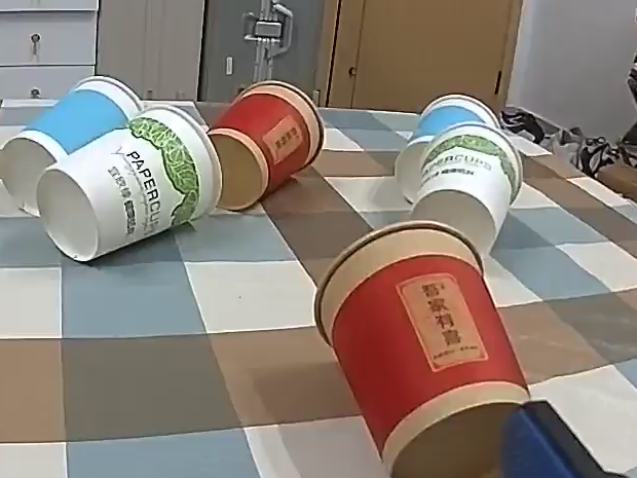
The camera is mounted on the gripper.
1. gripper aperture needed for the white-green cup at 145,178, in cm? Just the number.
6.0
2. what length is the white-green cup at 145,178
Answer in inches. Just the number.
4.1
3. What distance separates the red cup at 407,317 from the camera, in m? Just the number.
0.209
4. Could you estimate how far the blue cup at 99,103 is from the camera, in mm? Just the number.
395
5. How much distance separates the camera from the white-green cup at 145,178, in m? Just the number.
0.331
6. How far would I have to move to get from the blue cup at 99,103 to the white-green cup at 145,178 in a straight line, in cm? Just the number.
9.3
